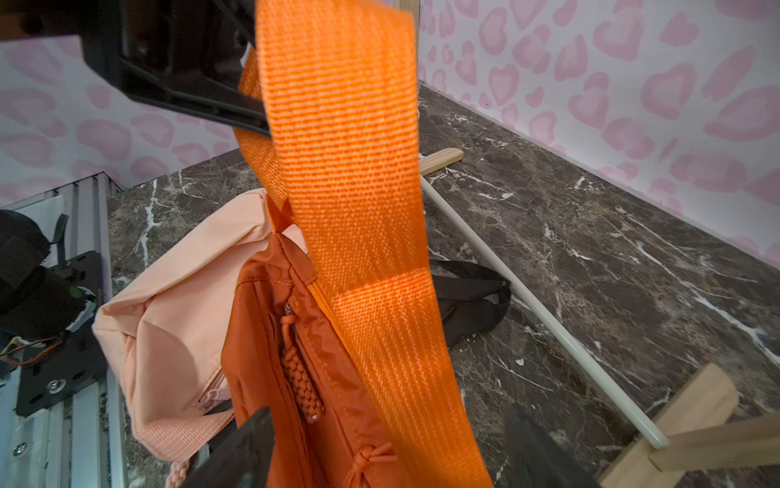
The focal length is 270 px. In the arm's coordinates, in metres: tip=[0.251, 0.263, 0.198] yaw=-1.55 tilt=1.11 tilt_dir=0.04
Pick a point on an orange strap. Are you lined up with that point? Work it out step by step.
Orange strap: at (337, 170)
Where the gripper would land if it went straight down: (402, 443)
Error right in the picture ~ -0.016 m
Error up in the picture ~ 0.039 m
Picture right, in the arm's axes = (cos(yaw), sin(yaw)) = (cos(-1.55), sin(-1.55)) = (0.021, -1.000)
Picture up, in the arm's axes = (-sin(yaw), cos(yaw)) = (1.000, 0.021)
Move = error right * picture right + error up * picture up = -0.016 * (0.021, -1.000) + 0.039 * (1.000, 0.021) = (0.039, 0.017) m
Goal = tip + move = (0.251, 0.263) + (0.039, 0.017) = (0.290, 0.280) m
Length of the move = sqrt(0.039**2 + 0.017**2) = 0.043 m
Lined up (within 0.02 m)? 0.043 >= 0.02, so no
